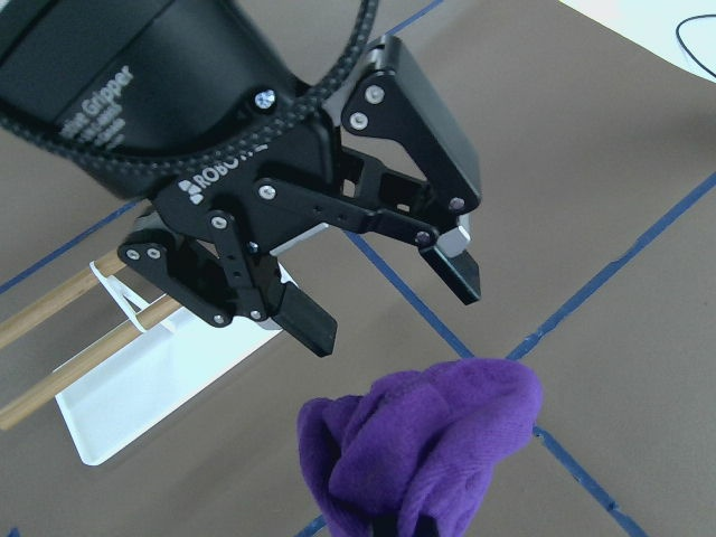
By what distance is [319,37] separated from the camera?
2.238 ft

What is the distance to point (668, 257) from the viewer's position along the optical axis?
1.545 ft

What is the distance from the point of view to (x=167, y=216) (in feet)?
0.643

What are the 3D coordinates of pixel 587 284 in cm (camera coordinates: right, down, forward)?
(20.8, 1.6, 47.1)

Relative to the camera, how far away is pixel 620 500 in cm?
38.8

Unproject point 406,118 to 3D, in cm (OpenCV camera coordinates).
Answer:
(1.5, -4.8, 16.6)

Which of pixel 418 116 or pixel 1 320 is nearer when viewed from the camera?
pixel 418 116

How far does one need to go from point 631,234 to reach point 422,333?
22.0cm

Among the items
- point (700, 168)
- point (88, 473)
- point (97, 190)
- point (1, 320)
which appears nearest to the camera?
point (88, 473)

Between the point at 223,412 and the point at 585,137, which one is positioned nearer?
the point at 223,412

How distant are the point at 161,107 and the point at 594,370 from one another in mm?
404

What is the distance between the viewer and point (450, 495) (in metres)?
0.154

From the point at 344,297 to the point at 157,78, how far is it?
36.5 cm

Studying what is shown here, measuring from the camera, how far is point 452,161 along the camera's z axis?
177 millimetres

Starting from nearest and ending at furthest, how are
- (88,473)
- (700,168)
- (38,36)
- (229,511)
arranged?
1. (38,36)
2. (229,511)
3. (88,473)
4. (700,168)

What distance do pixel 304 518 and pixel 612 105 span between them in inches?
20.27

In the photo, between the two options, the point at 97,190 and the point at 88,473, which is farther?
the point at 97,190

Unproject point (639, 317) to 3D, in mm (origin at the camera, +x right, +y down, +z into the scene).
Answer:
(244, 44, 450)

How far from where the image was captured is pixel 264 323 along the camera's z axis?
0.241 meters

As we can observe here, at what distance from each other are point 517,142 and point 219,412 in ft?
1.334

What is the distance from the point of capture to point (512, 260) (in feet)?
1.616

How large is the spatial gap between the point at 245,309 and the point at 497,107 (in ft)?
1.488

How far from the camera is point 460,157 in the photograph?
0.182 m
